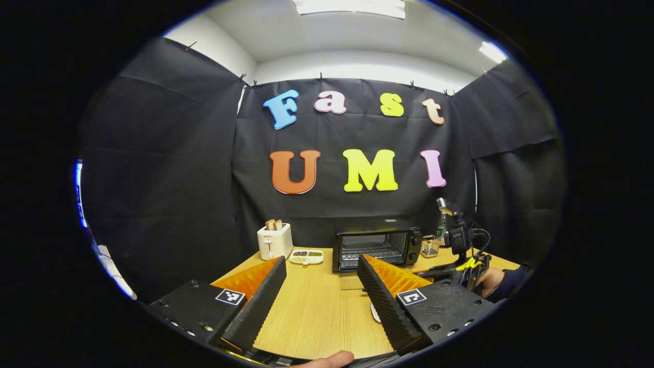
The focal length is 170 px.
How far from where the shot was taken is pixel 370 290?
9.9 centimetres

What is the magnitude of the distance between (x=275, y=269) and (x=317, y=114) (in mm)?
1097

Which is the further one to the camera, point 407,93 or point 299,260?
point 407,93

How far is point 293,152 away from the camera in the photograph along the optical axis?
97.7 centimetres

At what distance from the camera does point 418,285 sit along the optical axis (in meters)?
0.075

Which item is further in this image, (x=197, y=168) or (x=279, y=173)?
(x=279, y=173)

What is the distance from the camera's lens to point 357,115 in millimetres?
1005

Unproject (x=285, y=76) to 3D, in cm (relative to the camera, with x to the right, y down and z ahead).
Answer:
(-32.8, -106.3, 105.8)

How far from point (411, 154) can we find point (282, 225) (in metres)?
0.939

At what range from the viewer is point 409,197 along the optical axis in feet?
2.990

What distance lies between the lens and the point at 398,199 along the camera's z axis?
921mm

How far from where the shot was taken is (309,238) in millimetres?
906

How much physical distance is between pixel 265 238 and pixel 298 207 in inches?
14.24

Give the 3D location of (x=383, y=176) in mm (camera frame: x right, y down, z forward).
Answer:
(363, -74, 958)

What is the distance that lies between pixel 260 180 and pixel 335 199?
1.528 feet

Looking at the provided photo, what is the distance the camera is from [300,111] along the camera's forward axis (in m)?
1.008

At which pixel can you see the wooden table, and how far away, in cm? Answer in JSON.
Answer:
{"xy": [317, 306], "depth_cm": 31.7}
